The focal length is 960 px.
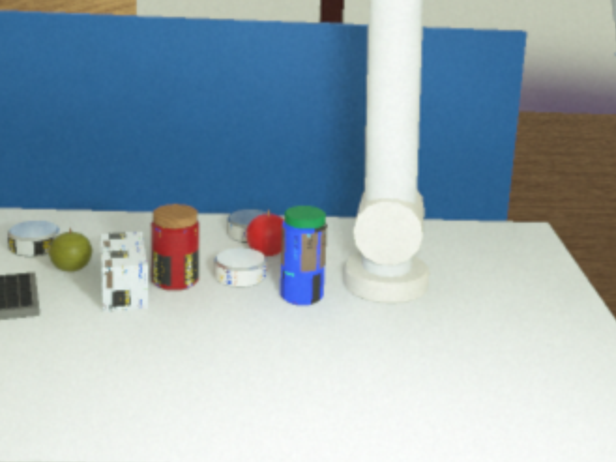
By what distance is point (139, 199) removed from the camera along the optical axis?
2.197 meters

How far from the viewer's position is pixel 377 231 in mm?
1481

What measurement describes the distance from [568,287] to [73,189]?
3.754 ft

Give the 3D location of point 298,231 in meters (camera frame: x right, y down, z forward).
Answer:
(-0.014, -0.001, 1.447)

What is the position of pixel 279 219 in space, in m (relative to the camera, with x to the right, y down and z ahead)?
(-0.048, -0.021, 1.645)

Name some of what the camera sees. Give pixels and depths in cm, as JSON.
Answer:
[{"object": "jar", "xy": [175, 247], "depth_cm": 149.4}, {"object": "can", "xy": [240, 268], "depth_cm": 153.5}]

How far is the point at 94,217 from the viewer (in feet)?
5.893

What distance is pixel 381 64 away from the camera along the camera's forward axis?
1403 mm

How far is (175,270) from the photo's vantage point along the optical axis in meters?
1.509

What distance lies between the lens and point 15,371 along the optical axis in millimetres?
1296

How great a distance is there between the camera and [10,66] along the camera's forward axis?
2072mm

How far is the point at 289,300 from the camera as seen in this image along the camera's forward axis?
1494 millimetres
